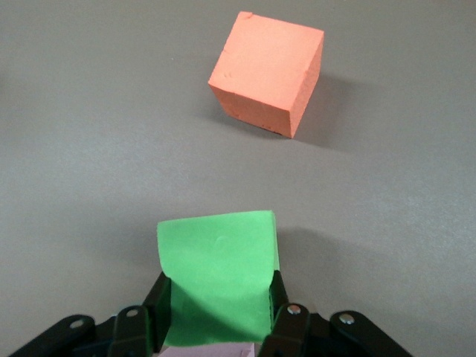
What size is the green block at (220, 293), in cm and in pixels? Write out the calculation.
True size: about 5.8 cm
Edge pixels: (215, 215), (224, 341)
Size in the image = sqrt((224 - 215)^2 + (341 - 215)^2) = 126 px
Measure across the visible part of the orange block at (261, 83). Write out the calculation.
True size: about 7.8 cm
Edge pixels: (246, 122), (286, 22)
Size in the image = sqrt((286 - 246)^2 + (122 - 22)^2) = 108 px
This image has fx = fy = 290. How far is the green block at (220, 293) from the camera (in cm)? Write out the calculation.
Distance = focal length * true size / size in the image = 290 * 5.8 / 126 = 13.3 cm
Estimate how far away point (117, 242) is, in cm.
25.8
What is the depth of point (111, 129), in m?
0.28
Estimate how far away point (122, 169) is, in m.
0.27
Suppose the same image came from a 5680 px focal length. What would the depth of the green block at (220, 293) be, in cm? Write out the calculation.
Distance = focal length * true size / size in the image = 5680 * 5.8 / 126 = 261.5 cm
